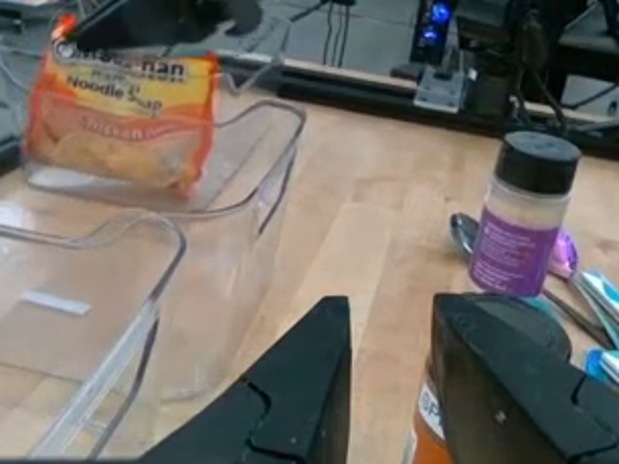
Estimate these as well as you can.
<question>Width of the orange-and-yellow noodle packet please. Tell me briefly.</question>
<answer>About 0.080 m, judging by the image.</answer>
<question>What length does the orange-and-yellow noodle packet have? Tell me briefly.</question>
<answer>About 0.125 m.</answer>
